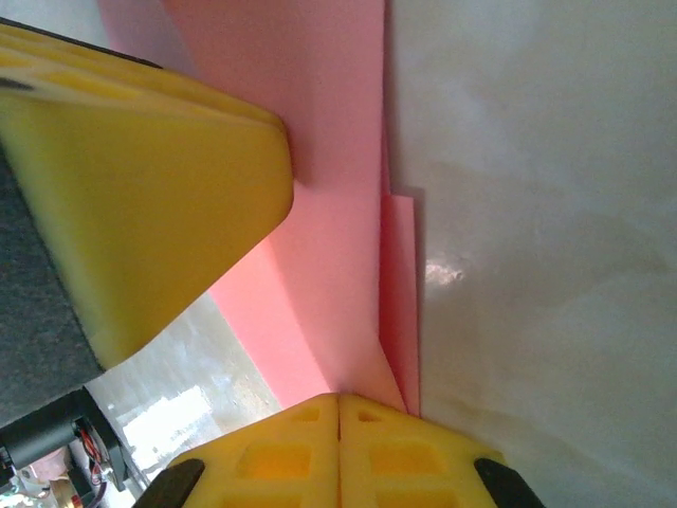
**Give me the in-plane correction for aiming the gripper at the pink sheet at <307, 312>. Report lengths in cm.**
left: 0.7 cm / up: 2.2 cm

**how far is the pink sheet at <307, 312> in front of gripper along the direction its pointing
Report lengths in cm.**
approx. 0.9 cm

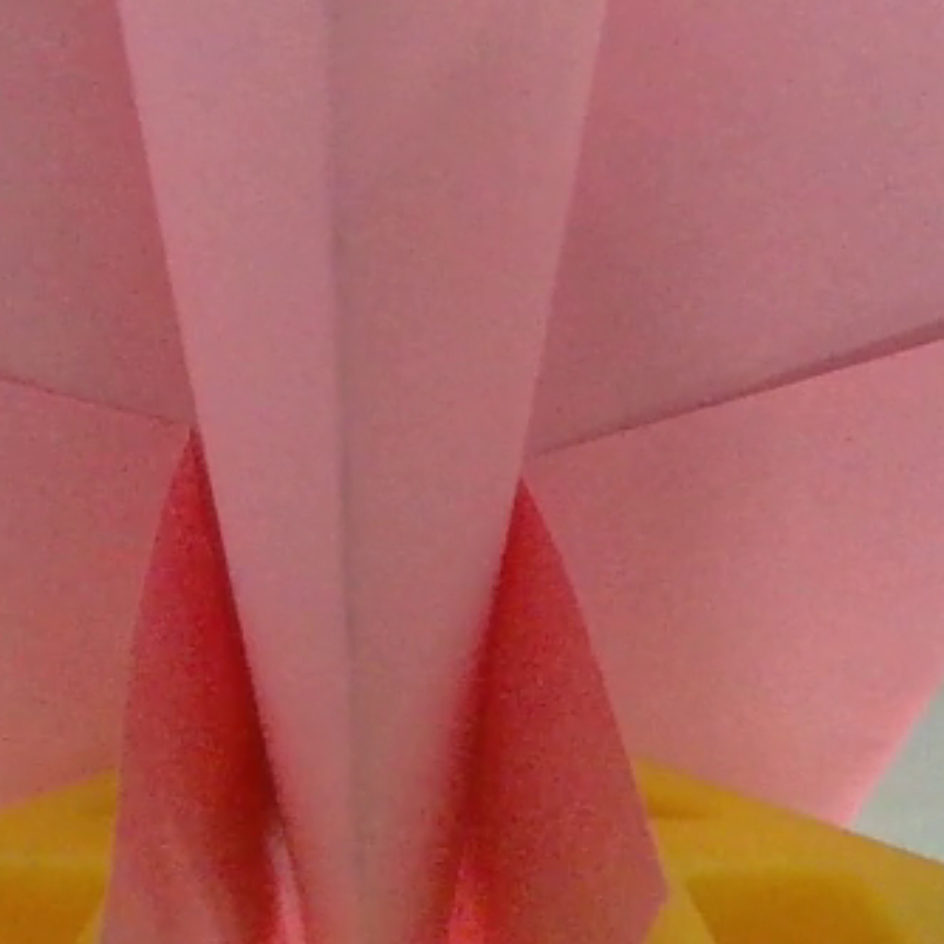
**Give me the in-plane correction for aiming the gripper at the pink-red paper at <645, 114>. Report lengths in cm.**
right: 1.7 cm / up: 5.5 cm

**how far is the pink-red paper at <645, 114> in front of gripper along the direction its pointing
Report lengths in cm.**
approx. 1.0 cm

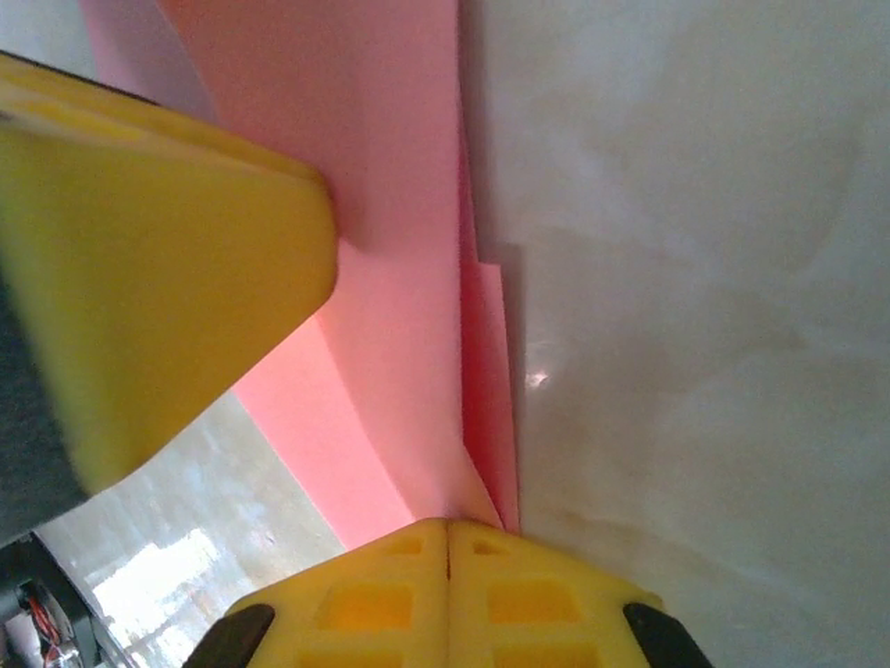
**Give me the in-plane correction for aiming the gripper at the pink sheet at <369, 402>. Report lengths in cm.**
left: 1.4 cm / up: 2.1 cm

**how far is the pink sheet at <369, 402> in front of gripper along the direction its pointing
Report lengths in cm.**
approx. 1.2 cm

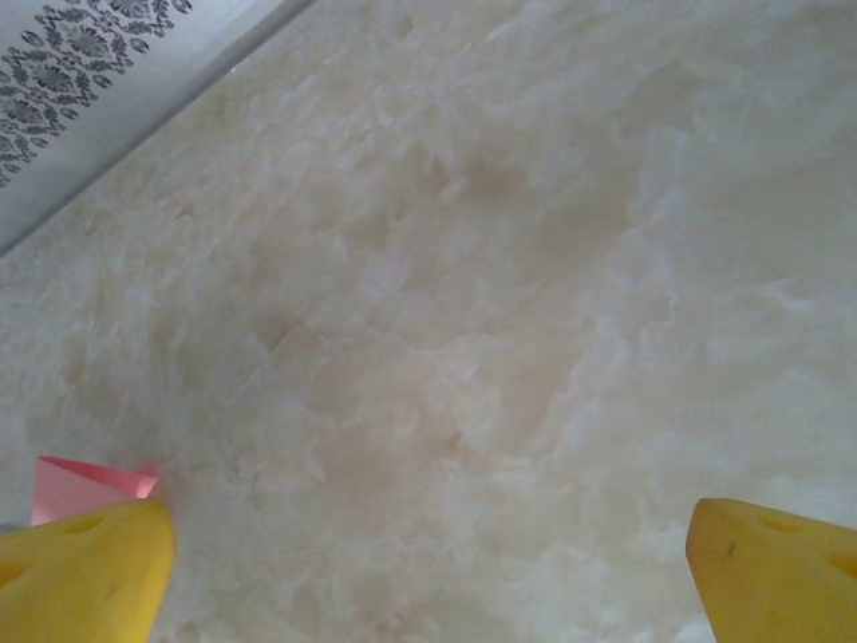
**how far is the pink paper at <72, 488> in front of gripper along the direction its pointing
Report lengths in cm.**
approx. 20.3 cm

